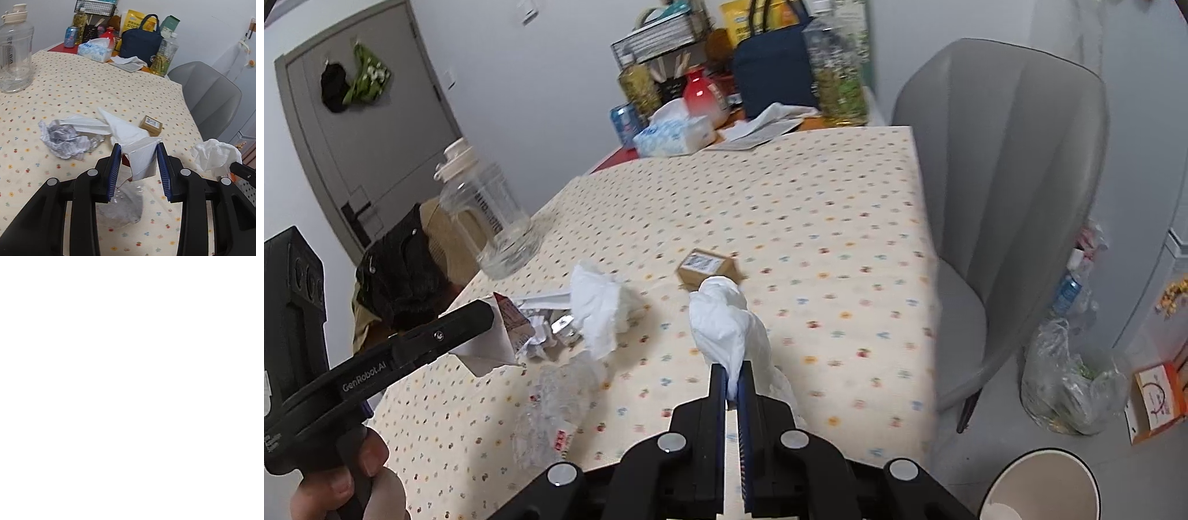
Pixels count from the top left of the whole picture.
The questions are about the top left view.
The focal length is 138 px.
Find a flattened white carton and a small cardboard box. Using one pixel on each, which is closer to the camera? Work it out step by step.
Flattened white carton: at (142, 159), depth ≈ 11.1 cm
Small cardboard box: at (151, 123), depth ≈ 30.0 cm
Compare the depths: 11.1 < 30.0
Closer: flattened white carton
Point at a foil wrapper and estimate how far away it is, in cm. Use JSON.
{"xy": [96, 141], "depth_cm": 21.8}
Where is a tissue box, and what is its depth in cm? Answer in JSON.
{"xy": [96, 51], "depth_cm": 51.2}
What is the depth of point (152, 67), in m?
0.662
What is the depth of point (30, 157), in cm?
16.7
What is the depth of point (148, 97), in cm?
44.8
